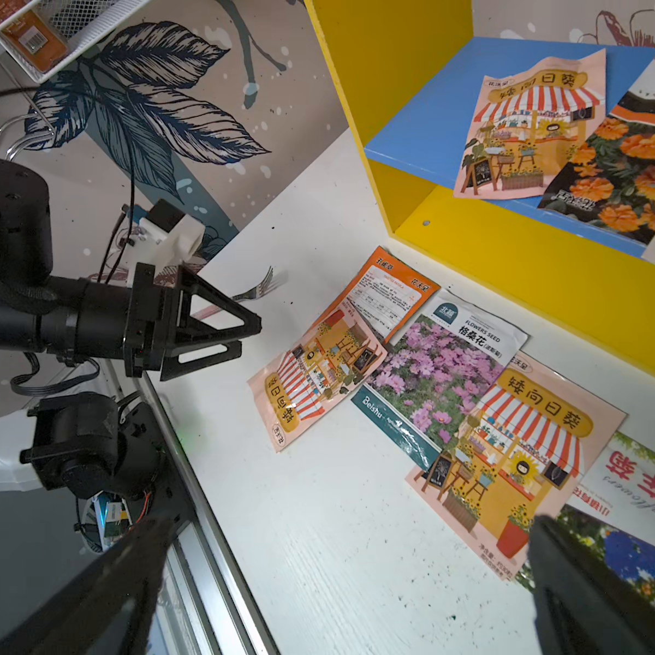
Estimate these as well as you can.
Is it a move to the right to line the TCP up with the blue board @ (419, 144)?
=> yes
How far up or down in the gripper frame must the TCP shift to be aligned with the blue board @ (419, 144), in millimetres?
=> Approximately 72 mm up.
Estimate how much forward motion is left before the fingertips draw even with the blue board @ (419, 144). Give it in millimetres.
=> 362 mm forward.
